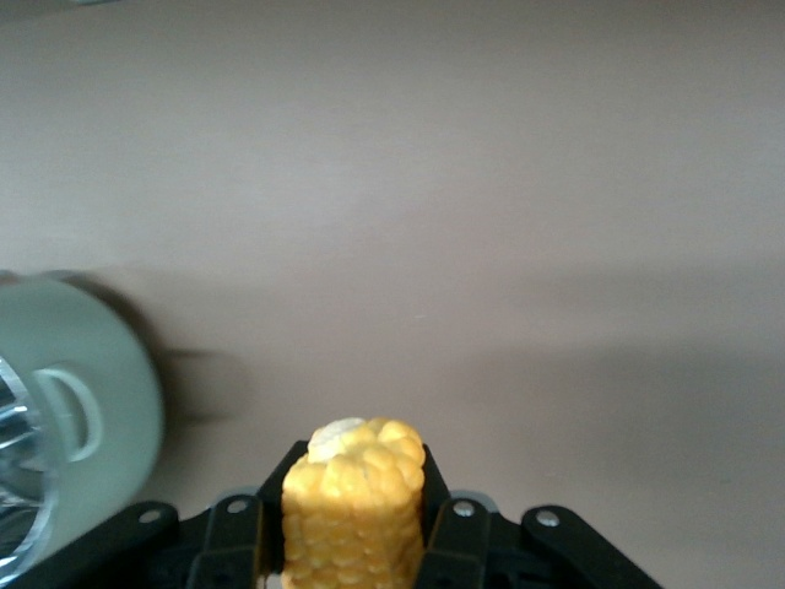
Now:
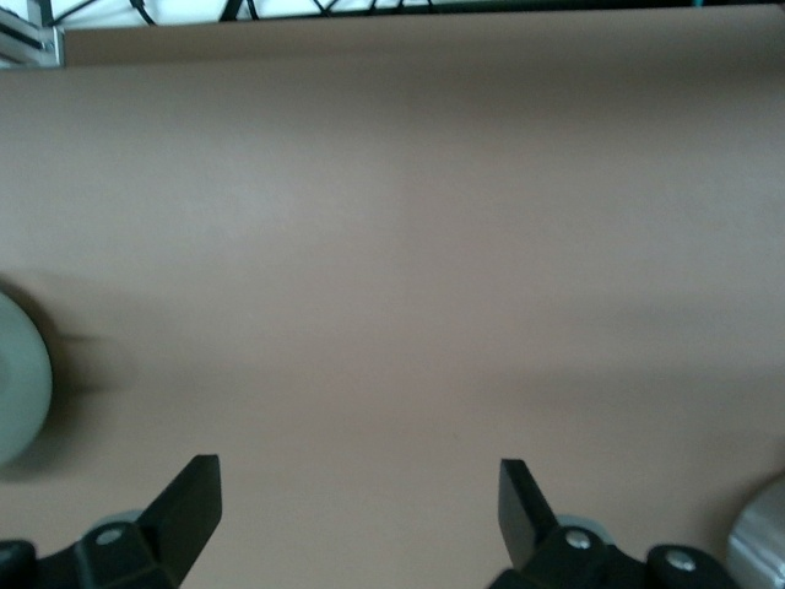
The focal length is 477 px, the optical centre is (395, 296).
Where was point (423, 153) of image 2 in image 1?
[686, 62]
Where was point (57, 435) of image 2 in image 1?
[168, 472]
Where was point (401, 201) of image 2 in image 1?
[649, 139]
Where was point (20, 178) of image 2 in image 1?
[109, 148]
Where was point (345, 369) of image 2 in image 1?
[558, 387]
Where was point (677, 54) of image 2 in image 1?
out of view
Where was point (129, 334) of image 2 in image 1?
[254, 345]
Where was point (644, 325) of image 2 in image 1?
out of view
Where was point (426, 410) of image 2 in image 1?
[680, 442]
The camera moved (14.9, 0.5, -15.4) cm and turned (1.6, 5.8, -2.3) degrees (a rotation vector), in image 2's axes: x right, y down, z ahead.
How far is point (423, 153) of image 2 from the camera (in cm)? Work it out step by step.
Same point in image 1: (686, 62)
Lens distortion: small
Corrected for the turn = (686, 62) rotated by (-1.6, -5.8, 2.3) degrees = (628, 100)
Shift in x = 628 - 423 = 205 px
Pixels from centre = 628 - 395 = 233 px
Depth = (focal length * move right - pixels from centre * move ahead) / shift = (477 * 14.9 - 233 * (-15.4)) / 205 = (7107.3 - (-3588.2)) / 205 = 10695.5 / 205 = 52.2 cm
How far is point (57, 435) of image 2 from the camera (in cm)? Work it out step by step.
Same point in image 1: (168, 472)
Lens distortion: small
Corrected for the turn = (168, 472) rotated by (-1.6, -5.8, 2.3) degrees = (95, 487)
Shift in y = 487 - 435 = 52 px
Pixels from centre = 487 - 296 = 191 px
Depth = (focal length * move down - pixels from centre * move ahead) / shift = (477 * 0.5 - 191 * (-15.4)) / 52 = (238.5 - (-2941.4)) / 52 = 3179.9 / 52 = 61.2 cm
